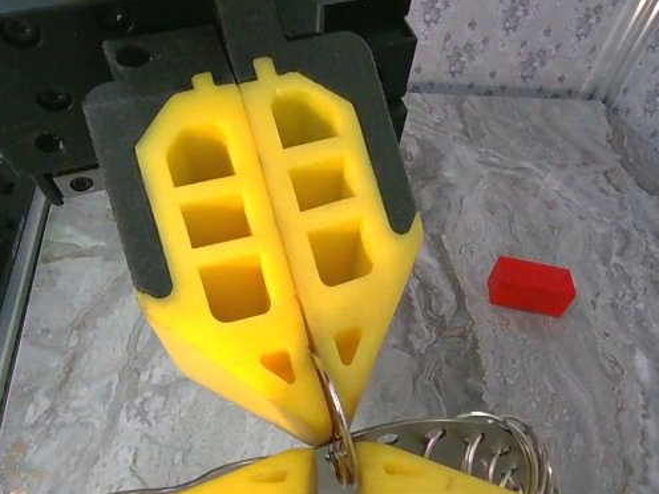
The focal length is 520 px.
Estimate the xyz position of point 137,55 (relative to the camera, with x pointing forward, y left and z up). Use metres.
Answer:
(0.097, 0.035, 0.035)

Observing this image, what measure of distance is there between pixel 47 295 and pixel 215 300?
331 mm

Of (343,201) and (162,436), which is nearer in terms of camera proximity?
(343,201)

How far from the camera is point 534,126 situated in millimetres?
674

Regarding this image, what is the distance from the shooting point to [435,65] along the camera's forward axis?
0.726 metres

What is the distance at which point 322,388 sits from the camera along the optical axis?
0.085 meters

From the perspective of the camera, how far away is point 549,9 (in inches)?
27.74

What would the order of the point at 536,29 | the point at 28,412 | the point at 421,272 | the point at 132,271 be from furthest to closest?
the point at 536,29, the point at 421,272, the point at 28,412, the point at 132,271

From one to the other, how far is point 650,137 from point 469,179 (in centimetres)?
35.4

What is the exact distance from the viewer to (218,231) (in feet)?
0.303

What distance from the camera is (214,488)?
7.3 centimetres

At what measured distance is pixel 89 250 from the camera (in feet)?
1.322

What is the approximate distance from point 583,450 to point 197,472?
0.250 meters

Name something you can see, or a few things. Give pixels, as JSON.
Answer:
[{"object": "keyring", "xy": [478, 442]}]

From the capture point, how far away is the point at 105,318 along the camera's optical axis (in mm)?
359

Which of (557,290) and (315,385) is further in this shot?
(557,290)

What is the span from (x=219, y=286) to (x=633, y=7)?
2.738 ft

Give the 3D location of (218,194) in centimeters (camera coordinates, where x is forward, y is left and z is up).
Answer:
(8.7, 1.9, 0.9)
